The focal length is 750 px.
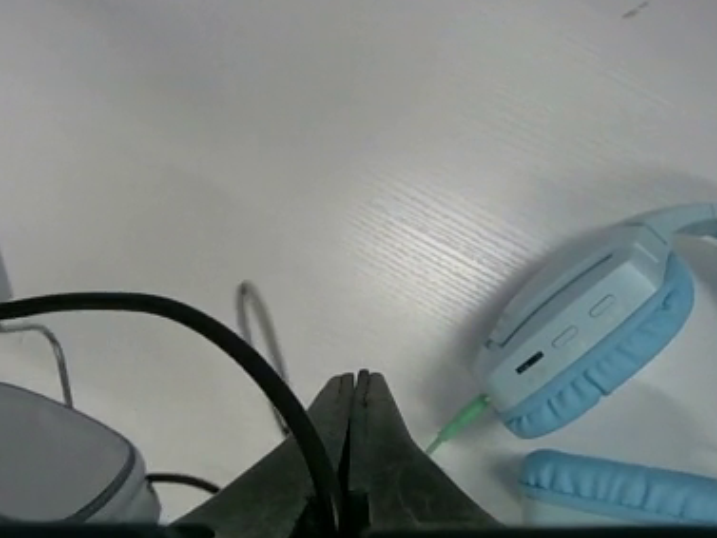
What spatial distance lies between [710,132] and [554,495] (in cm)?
24.5

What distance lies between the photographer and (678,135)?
436 mm

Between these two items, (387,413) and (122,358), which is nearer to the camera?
(387,413)

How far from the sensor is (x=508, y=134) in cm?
42.5

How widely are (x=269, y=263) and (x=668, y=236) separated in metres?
0.202

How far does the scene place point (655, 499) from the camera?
12.31 inches

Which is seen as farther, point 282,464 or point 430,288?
point 430,288

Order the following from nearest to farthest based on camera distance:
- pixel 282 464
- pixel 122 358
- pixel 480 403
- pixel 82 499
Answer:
1. pixel 282 464
2. pixel 82 499
3. pixel 480 403
4. pixel 122 358

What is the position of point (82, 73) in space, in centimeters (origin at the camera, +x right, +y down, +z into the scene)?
(-14.5, -10.3, 40.3)

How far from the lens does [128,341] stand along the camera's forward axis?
1.269ft

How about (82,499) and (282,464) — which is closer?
(282,464)

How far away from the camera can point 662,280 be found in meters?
0.326

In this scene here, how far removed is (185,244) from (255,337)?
61 mm

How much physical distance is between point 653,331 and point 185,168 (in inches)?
9.72

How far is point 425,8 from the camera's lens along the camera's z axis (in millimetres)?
429

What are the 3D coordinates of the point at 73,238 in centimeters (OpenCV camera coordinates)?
(-14.6, -1.5, 39.0)

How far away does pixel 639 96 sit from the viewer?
43.7cm

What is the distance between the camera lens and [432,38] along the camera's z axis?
1.402 ft

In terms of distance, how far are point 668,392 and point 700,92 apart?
17.9 centimetres

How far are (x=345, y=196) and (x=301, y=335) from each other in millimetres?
78

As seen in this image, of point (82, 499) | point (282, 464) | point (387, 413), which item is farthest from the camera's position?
point (82, 499)

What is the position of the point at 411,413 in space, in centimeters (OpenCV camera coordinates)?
(2.8, 7.7, 39.8)

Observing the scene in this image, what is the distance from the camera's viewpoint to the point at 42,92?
0.399 m
